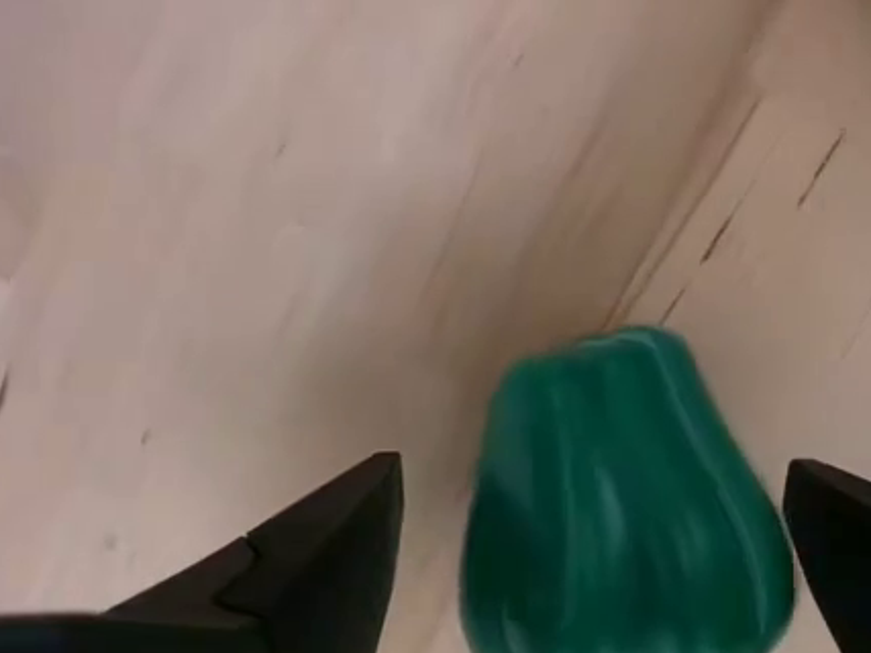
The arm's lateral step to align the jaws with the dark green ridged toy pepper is 0.1 in to the right.
